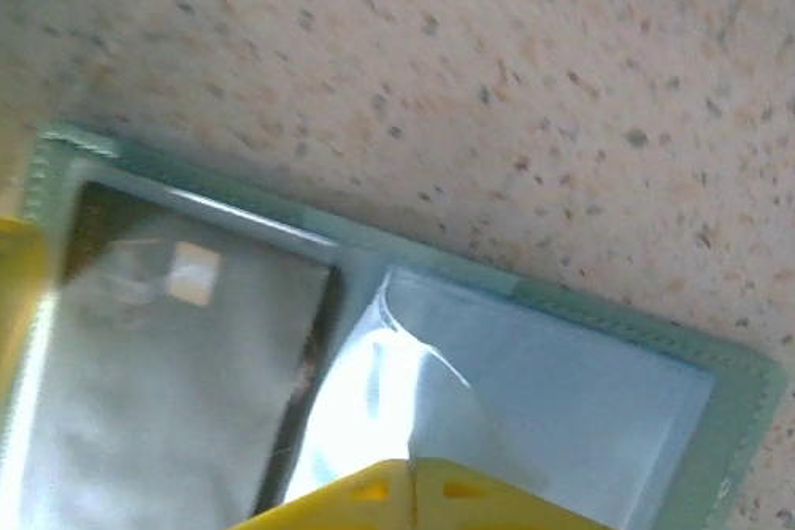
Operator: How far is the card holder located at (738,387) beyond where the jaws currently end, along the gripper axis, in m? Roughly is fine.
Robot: 0.04 meters
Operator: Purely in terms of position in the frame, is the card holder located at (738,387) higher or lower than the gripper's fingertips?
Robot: Higher
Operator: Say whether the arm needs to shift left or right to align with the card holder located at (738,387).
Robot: Right
